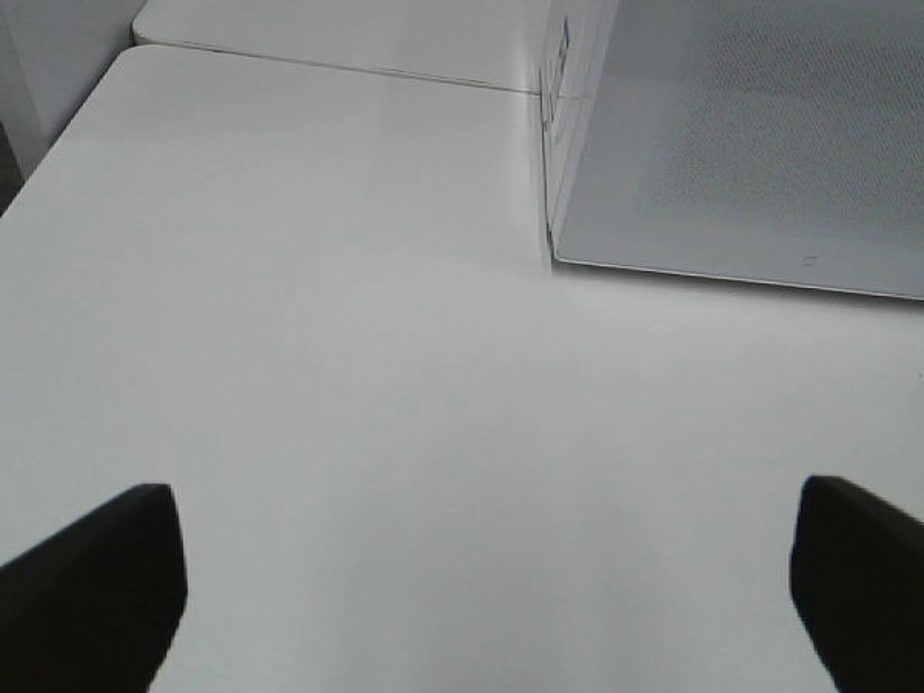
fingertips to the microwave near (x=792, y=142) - 402 mm
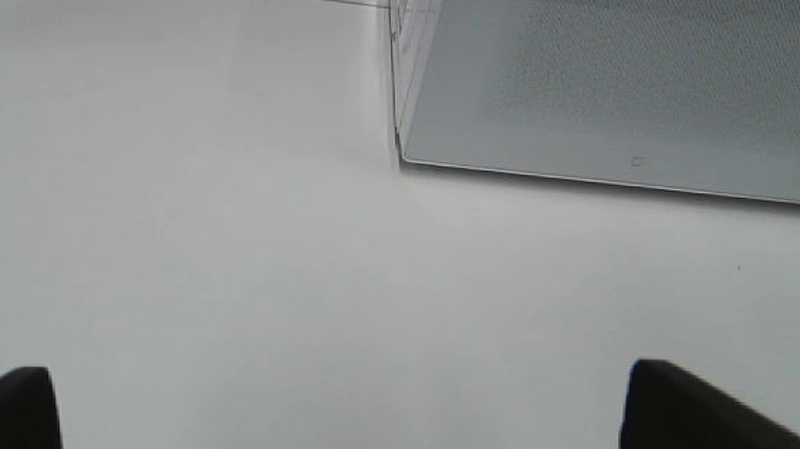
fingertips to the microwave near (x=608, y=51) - 398 mm
